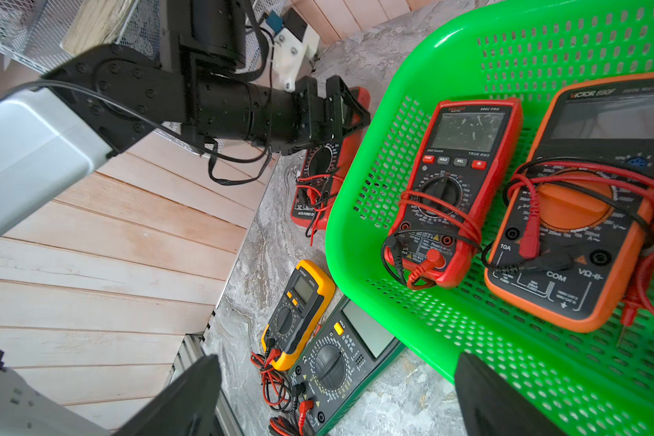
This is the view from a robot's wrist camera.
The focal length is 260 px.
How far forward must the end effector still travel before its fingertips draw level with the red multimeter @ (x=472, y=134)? 18.8 cm
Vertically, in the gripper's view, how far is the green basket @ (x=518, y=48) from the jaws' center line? up: 11.7 cm
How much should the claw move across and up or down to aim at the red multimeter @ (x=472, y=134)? right: 12.3 cm, then up: 5.2 cm
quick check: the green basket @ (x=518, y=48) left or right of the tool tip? right
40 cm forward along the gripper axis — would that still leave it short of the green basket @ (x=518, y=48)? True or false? false
